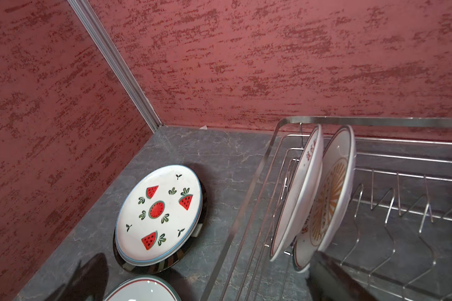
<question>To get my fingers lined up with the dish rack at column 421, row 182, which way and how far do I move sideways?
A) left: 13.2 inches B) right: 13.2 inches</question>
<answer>B) right: 13.2 inches</answer>
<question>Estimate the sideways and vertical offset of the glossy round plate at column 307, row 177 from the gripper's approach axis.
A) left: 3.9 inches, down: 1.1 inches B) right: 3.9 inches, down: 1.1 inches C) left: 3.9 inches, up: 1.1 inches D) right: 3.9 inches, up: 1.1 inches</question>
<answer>B) right: 3.9 inches, down: 1.1 inches</answer>
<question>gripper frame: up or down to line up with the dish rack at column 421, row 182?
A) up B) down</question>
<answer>B) down</answer>
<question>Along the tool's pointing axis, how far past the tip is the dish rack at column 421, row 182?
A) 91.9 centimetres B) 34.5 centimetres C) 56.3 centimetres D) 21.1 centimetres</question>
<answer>D) 21.1 centimetres</answer>
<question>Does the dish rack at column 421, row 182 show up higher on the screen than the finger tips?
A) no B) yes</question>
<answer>B) yes</answer>
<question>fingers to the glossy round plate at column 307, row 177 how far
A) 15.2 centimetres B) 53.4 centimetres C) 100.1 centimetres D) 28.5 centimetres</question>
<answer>A) 15.2 centimetres</answer>
